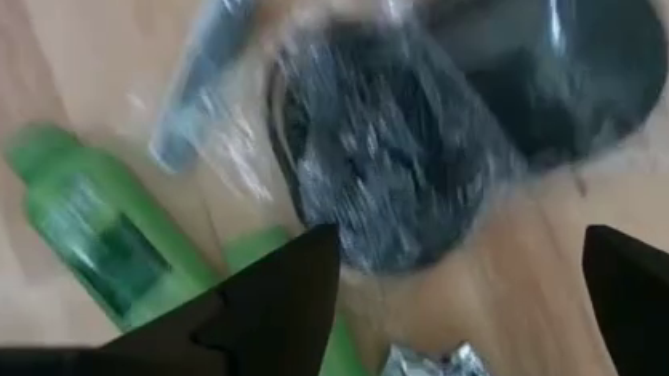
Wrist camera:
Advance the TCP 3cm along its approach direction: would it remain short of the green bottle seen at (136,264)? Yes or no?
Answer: Yes.
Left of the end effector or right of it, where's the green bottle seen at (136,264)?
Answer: Left.
